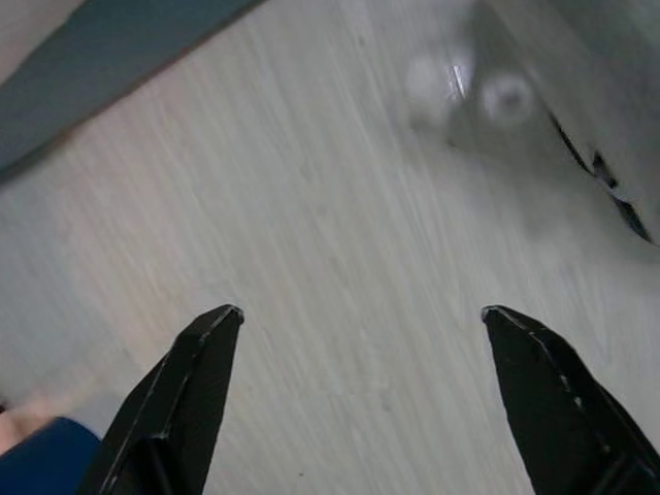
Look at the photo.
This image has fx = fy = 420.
From where the camera sits, does the surface at 106,283 lie nearer than the surface at 448,386?
a. Yes
b. No
Answer: b
The surface at 293,453 and the surface at 232,211: which is further from the camera?
a. the surface at 293,453
b. the surface at 232,211
Answer: a
When you look at this photo, can you tell me which of the two, the surface at 409,384 or the surface at 414,76, is positioned farther away from the camera that took it?
a. the surface at 409,384
b. the surface at 414,76
Answer: a
Please tell me the depth of the surface at 570,263 as seen from the camera.
a. 99 centimeters
b. 22 centimeters
c. 212 centimeters
d. 46 centimeters
Answer: d
how far is the surface at 414,76 from the surface at 448,386 in real life
a. 84 centimeters
b. 40 centimeters
c. 58 centimeters
d. 28 centimeters
Answer: b
